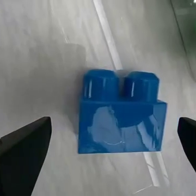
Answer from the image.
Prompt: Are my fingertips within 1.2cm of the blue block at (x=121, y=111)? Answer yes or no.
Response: No.

